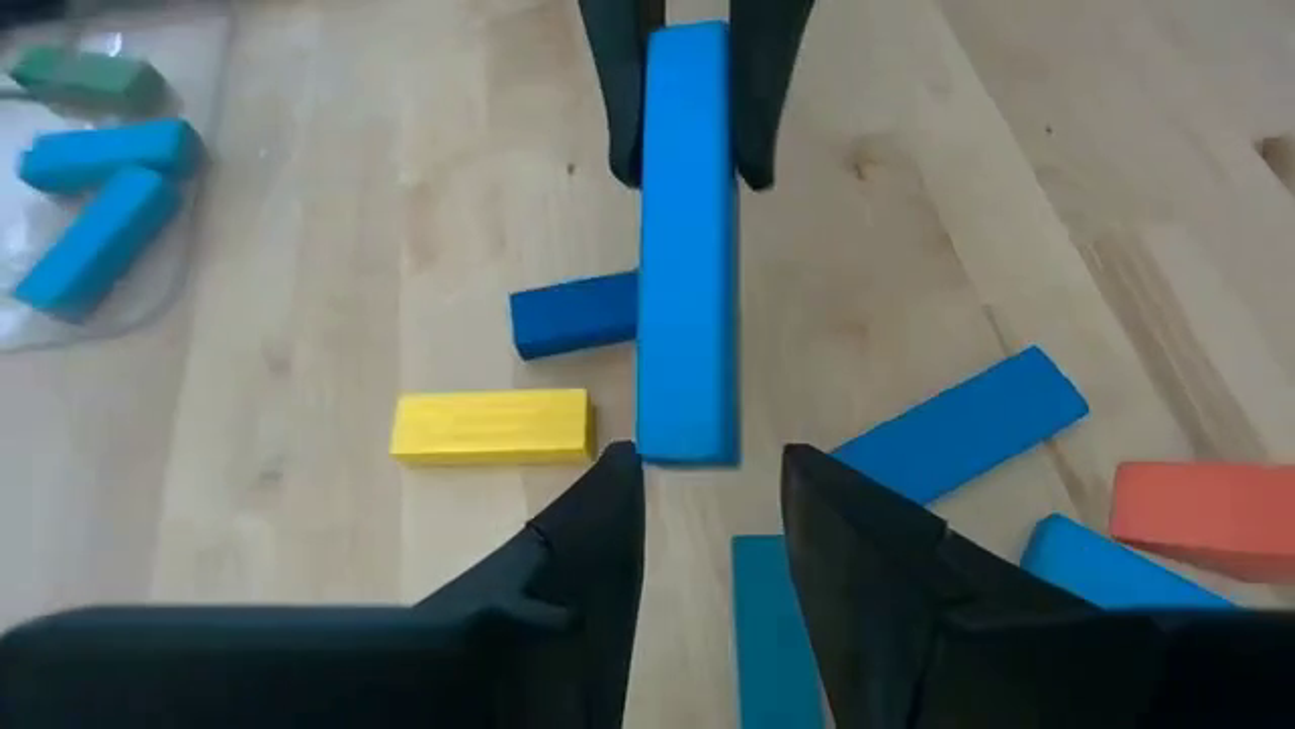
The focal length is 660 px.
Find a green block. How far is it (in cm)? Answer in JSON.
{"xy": [102, 82], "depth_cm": 33.1}
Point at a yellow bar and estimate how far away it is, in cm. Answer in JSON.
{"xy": [514, 426], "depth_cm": 23.7}
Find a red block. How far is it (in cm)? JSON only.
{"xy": [1202, 513], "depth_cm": 20.1}
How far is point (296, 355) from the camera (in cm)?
27.3
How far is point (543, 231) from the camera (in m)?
0.291
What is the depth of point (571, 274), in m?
0.280
